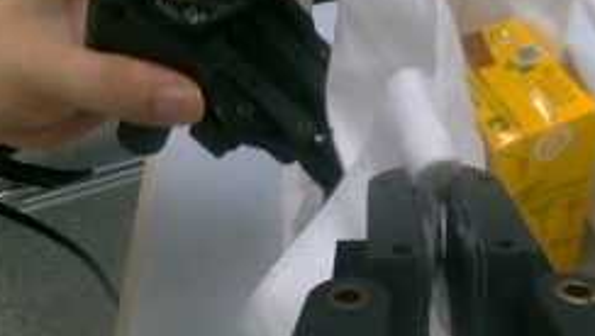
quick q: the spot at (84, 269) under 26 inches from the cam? no
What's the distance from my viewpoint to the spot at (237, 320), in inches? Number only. 10.9
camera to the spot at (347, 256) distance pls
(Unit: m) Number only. 0.087
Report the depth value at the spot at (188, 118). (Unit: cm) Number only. 19.3
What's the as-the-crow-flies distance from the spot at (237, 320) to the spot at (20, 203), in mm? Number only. 1309
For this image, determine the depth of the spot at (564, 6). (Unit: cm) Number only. 18.8
